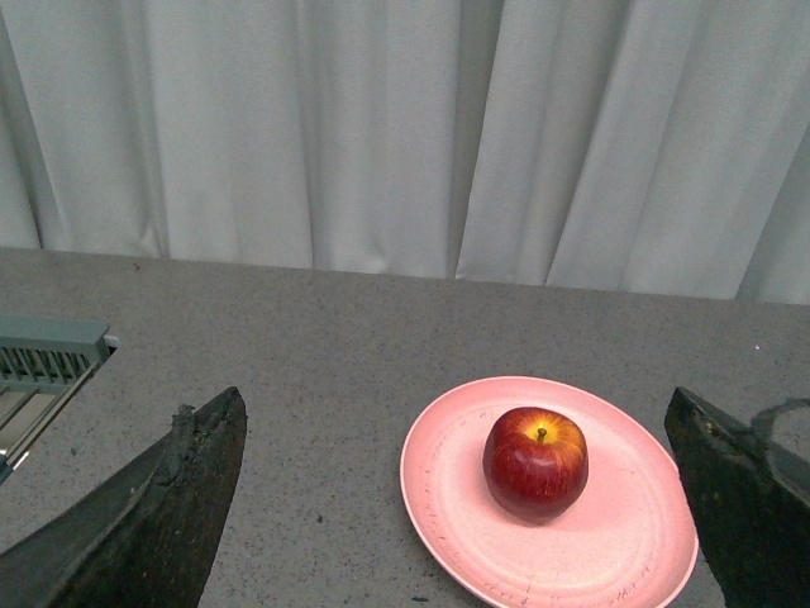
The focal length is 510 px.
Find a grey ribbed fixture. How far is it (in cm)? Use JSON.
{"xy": [44, 361], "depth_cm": 57.9}
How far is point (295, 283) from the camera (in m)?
0.681
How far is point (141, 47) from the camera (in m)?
0.580
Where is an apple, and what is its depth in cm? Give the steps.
Location: (535, 461)
Endpoints: (535, 407), (535, 514)
Span in the image = 514 - 407 = 107 px
True span ≈ 7.7 cm
Distance from the camera = focal length × true span / span in the image = 510 × 7.7 / 107 = 36.7 cm
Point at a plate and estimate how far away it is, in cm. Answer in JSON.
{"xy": [633, 532], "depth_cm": 38.2}
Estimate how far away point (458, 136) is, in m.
0.612
